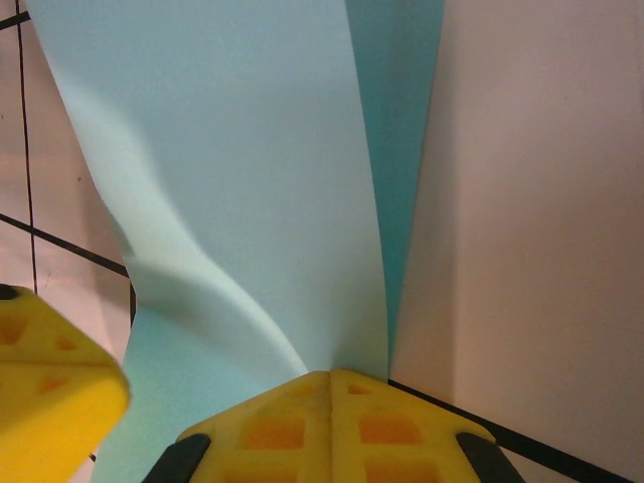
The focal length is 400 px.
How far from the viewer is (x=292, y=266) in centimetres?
9.7

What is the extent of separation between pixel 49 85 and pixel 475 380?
0.202 meters

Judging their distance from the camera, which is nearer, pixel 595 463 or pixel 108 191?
pixel 595 463

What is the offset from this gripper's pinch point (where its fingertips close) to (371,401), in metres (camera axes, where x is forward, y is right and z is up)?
(-0.019, 0.007, 0.005)

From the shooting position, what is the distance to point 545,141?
6.4 cm

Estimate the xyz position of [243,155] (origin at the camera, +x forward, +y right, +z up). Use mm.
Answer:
(102, -20, 23)

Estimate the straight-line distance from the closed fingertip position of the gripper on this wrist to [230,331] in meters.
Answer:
0.037

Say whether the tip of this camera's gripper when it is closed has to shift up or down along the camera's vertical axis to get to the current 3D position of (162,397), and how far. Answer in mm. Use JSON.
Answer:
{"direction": "down", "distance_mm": 19}

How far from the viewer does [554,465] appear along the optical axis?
2.70 inches

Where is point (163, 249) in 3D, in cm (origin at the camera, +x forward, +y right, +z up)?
(12.9, -5.2, -0.1)

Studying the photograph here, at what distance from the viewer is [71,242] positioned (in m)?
0.176

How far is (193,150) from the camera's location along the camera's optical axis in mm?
114

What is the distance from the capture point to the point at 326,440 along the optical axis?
0.203 ft

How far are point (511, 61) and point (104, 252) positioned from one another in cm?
15.5

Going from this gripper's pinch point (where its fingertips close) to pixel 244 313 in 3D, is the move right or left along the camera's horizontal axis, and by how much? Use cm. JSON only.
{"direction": "left", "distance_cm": 2.4}

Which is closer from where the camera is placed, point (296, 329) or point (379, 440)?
point (379, 440)

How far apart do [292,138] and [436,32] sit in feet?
0.120

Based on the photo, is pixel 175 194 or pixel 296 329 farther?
pixel 175 194

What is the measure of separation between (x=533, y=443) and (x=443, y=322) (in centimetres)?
2.6

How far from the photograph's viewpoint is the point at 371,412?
0.232 feet

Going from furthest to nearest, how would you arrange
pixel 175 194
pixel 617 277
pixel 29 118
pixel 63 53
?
pixel 29 118
pixel 63 53
pixel 175 194
pixel 617 277

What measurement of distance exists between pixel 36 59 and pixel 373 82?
0.584 ft

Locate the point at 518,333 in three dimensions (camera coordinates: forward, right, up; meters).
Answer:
(0.070, 0.035, -0.016)

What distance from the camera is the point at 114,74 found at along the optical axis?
134 mm

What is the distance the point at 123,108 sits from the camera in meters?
0.135

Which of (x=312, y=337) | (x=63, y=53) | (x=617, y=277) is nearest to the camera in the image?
(x=617, y=277)
